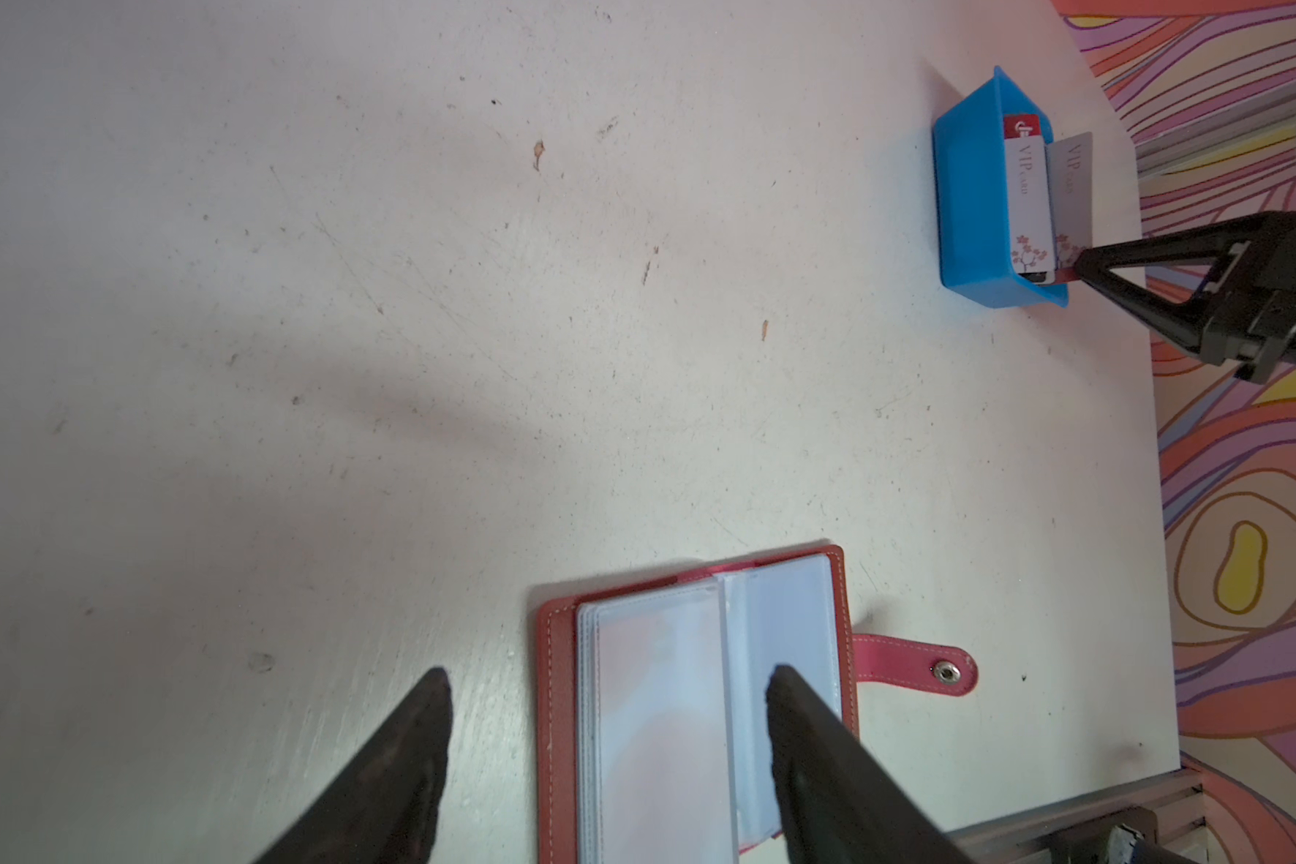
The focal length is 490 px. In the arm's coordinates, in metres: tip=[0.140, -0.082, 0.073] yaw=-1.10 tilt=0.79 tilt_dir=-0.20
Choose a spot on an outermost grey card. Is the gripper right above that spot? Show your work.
Outermost grey card: at (1071, 185)
Where the gripper would land: (487, 621)
Error right in the image ≈ 0.343 m
Error up in the image ≈ 0.211 m
Image right, in the arm's axes = (cos(yaw), sin(yaw)) = (cos(-1.10), sin(-1.10)) = (0.454, -0.891)
Image up, in the arm's axes = (-sin(yaw), cos(yaw)) = (0.891, 0.454)
Move = error right · image right + error up · image up = 0.343 · (0.454, -0.891) + 0.211 · (0.891, 0.454) = (0.344, -0.210) m
Target = tip + move = (0.140, -0.082) + (0.344, -0.210) = (0.484, -0.292) m
Length of the move = √(0.344² + (-0.210)²) = 0.403 m
Lined up (within 0.02 m)? 0.403 ≥ 0.02, so no
